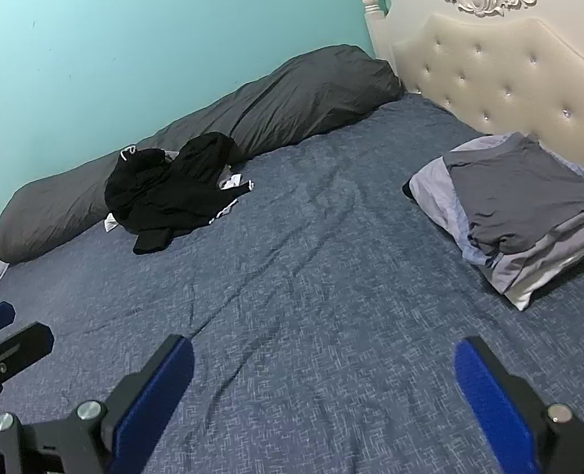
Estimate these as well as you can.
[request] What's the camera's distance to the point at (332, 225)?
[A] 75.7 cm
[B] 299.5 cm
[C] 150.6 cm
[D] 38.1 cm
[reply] [A] 75.7 cm
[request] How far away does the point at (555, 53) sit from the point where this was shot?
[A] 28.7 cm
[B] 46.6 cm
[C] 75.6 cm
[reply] [B] 46.6 cm
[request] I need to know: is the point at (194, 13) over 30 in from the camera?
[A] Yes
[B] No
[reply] [A] Yes
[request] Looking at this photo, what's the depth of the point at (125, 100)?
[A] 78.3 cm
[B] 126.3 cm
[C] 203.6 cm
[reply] [B] 126.3 cm
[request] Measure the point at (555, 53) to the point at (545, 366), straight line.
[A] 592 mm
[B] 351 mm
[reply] [A] 592 mm
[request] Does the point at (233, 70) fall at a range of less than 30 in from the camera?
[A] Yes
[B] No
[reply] [B] No
